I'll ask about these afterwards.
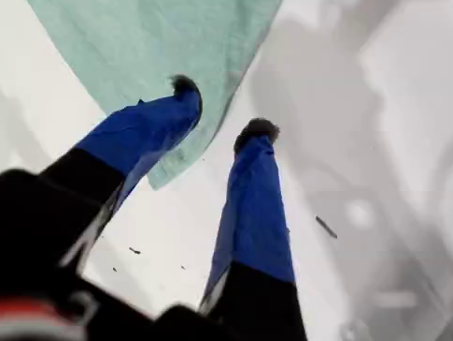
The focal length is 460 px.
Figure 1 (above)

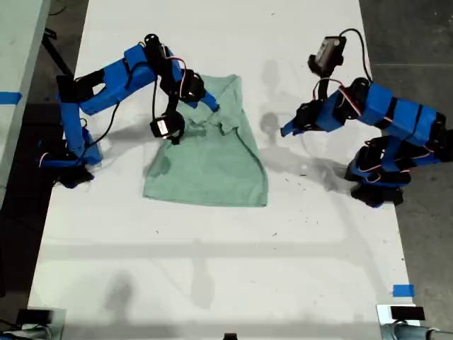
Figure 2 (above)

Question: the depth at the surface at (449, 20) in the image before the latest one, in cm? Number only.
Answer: 19.2

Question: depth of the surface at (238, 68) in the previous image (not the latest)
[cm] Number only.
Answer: 25.5

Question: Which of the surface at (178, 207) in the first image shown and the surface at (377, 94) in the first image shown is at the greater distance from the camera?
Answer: surface at (178, 207) in the first image shown

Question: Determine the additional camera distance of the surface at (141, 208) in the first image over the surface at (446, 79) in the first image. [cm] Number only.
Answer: 13.6

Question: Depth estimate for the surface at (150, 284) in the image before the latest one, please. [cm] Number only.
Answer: 34.9

